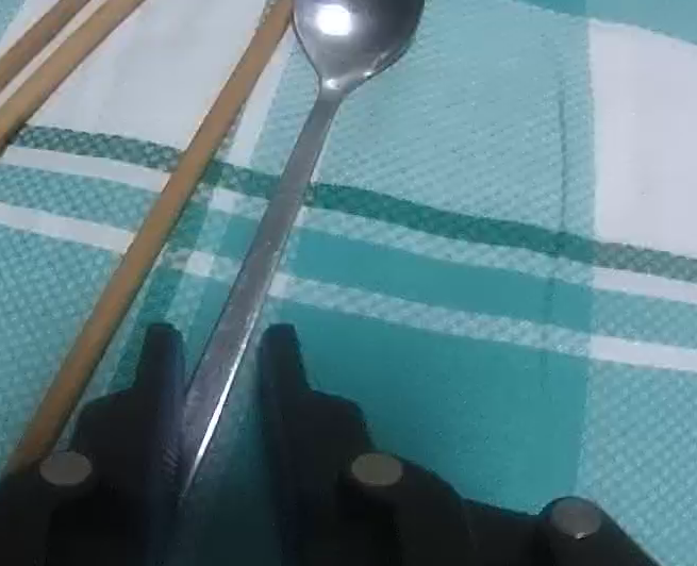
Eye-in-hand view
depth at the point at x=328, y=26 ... 15.3 cm
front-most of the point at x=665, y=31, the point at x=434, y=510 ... the point at x=434, y=510
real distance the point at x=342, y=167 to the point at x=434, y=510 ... 8.8 cm
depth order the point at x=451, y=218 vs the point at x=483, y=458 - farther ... the point at x=451, y=218
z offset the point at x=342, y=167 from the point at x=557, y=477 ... 2.5 cm
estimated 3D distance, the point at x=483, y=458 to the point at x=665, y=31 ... 13.9 cm
